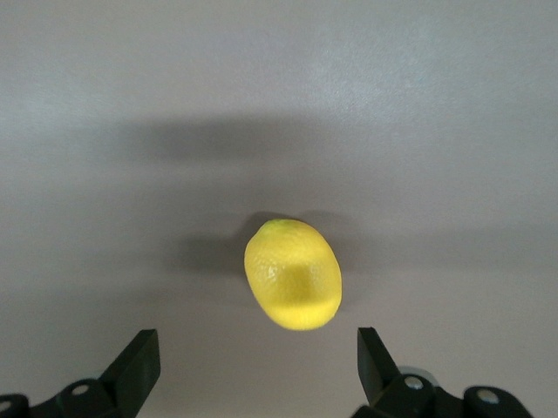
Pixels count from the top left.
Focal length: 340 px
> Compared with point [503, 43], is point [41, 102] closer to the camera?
No.
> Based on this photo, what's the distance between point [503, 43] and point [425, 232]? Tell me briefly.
Roughly 14.0cm in a straight line.
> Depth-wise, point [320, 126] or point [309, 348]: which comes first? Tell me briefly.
Point [320, 126] is nearer the lens.
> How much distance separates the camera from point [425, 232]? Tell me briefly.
Roughly 26.3cm from the viewpoint.
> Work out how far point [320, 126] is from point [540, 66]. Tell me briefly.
Somewhere around 15.2cm.
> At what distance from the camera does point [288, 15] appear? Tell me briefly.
The camera is 22.9cm from point [288, 15].
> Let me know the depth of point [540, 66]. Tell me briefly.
Its depth is about 22.6cm.
